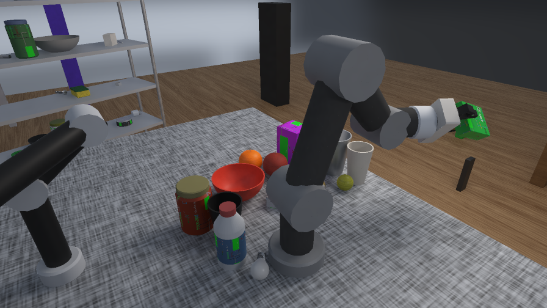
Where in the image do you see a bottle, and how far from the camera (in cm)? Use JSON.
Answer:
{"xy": [230, 237], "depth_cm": 56.7}

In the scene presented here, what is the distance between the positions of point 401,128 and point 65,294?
705 millimetres

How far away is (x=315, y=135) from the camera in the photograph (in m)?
0.497

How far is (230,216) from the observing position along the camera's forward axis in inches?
22.17

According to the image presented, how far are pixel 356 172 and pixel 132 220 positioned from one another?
0.565 metres

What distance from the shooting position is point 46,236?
1.766 ft

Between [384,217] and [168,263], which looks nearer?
[168,263]

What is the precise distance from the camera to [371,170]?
229.3cm

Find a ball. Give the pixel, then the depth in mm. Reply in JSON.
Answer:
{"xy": [345, 182], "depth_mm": 810}

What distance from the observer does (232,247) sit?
57.9 centimetres

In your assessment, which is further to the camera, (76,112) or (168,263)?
(168,263)

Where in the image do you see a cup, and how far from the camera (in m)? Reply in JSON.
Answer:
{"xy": [358, 161], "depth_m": 0.814}

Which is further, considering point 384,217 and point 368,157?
point 368,157

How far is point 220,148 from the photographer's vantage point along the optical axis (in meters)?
1.057

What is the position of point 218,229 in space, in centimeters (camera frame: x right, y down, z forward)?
(-9.8, 13.5, 56.8)

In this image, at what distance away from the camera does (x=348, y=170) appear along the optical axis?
853 mm

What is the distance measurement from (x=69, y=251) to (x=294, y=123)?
623mm

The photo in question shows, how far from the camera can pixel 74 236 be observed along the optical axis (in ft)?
2.261

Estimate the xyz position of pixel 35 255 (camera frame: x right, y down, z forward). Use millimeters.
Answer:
(-484, 205, 643)

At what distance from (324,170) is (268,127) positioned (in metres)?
0.704

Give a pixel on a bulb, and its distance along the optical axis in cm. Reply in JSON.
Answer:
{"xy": [260, 267], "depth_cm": 57.0}
